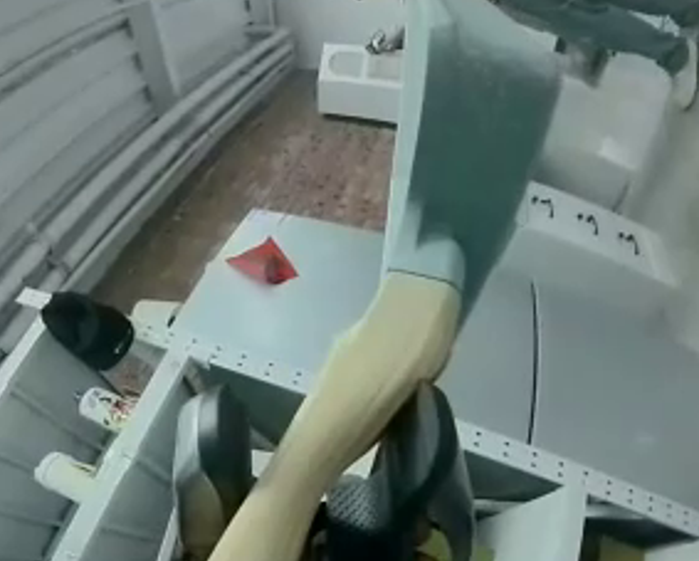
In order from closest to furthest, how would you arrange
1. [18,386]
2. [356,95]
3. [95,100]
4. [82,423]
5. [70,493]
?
[70,493], [18,386], [82,423], [95,100], [356,95]

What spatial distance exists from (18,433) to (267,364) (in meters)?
0.759

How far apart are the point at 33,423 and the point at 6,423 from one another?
0.102 metres

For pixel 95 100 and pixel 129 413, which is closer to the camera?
pixel 129 413

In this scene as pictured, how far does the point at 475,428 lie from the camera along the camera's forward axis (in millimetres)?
702

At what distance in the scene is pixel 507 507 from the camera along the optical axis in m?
0.834

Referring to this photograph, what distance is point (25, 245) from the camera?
1514mm

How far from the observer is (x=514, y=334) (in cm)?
96.9

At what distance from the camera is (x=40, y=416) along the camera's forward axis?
0.778m

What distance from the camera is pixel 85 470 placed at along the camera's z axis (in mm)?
598

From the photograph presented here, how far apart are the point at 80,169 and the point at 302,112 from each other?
1.992 meters

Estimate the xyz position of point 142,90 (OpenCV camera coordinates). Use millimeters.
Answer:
(-1368, -1470, 2431)

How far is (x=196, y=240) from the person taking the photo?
2058mm

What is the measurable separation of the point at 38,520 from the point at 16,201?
5.511 ft

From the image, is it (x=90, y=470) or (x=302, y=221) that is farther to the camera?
(x=302, y=221)

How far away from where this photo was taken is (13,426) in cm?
67.7

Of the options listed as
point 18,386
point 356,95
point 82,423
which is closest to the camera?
point 18,386

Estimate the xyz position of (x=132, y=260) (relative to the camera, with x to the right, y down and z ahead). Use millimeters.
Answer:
(-1210, -171, 1930)

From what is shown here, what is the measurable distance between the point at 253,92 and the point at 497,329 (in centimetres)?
326.2

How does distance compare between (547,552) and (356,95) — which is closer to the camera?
(547,552)

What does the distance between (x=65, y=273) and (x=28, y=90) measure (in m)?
1.057

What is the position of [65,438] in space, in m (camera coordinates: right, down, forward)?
(-0.899, 0.472, 0.884)

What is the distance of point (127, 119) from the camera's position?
2.339 metres
